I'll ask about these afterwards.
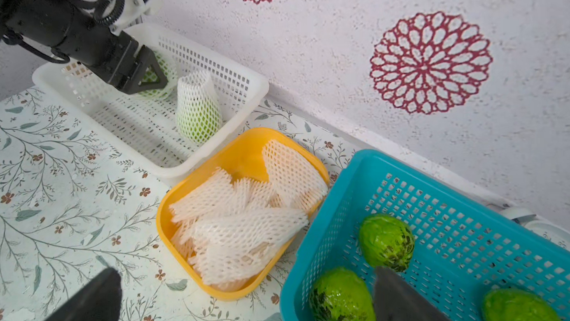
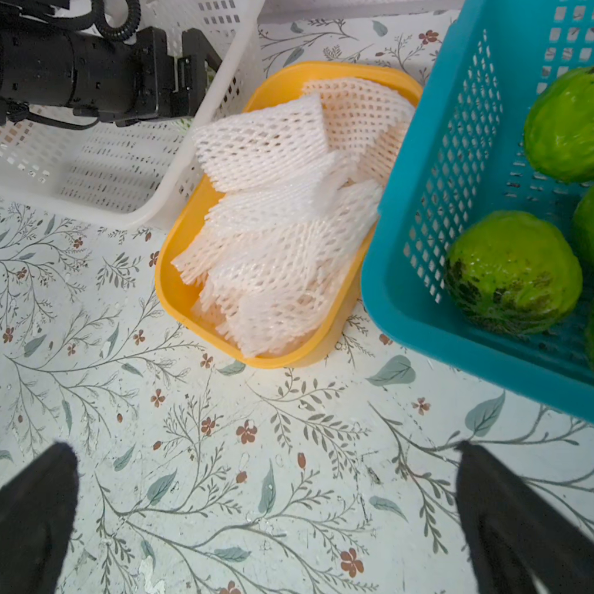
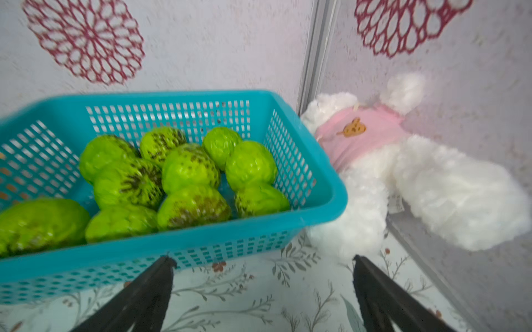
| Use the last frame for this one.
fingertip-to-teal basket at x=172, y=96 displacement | left: 15.4 cm, then up: 4.2 cm, then forward: 25.9 cm |
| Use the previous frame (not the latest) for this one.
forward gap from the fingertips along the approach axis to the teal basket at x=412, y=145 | 17.6 cm |
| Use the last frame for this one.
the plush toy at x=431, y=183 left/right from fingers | right: 14.6 cm |
